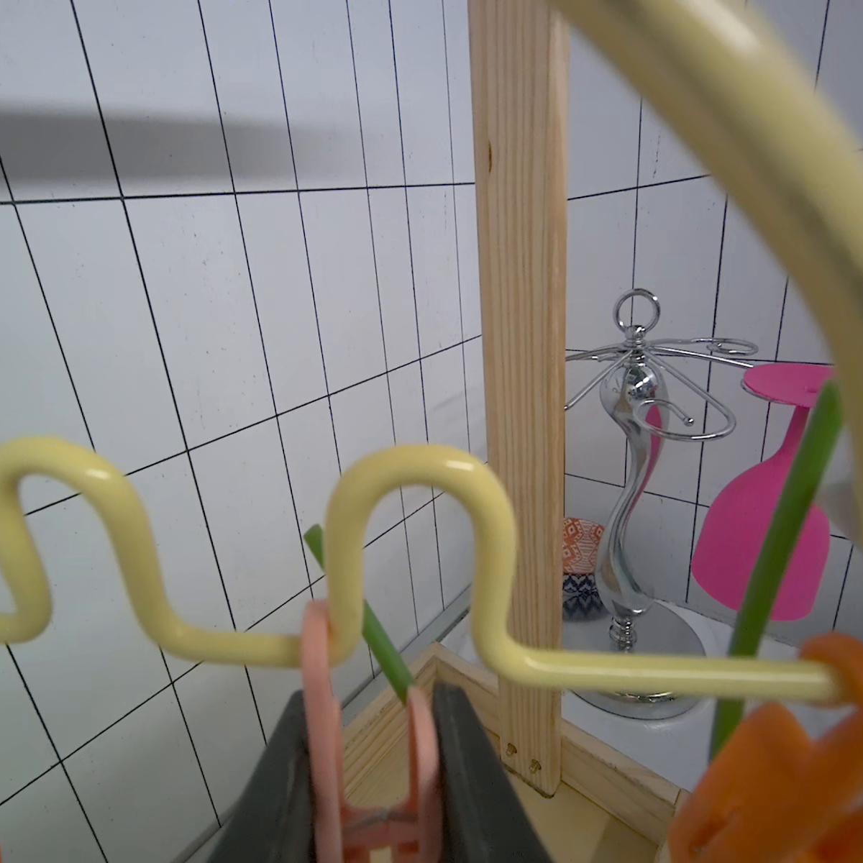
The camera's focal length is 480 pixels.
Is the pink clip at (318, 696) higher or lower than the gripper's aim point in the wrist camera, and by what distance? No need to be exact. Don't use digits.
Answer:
up: two centimetres
